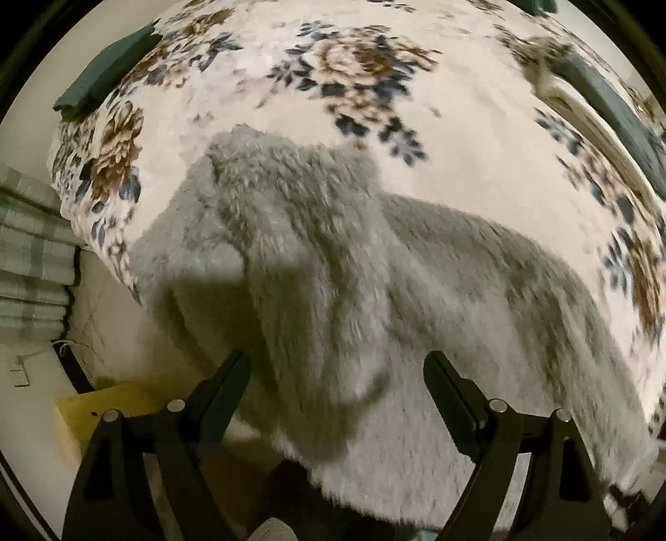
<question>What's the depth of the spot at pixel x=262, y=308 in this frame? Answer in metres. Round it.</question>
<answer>0.16 m.</answer>
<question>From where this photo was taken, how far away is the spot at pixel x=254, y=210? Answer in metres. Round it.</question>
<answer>0.15 m.</answer>
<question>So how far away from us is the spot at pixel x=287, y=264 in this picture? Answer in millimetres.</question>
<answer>149 mm.</answer>
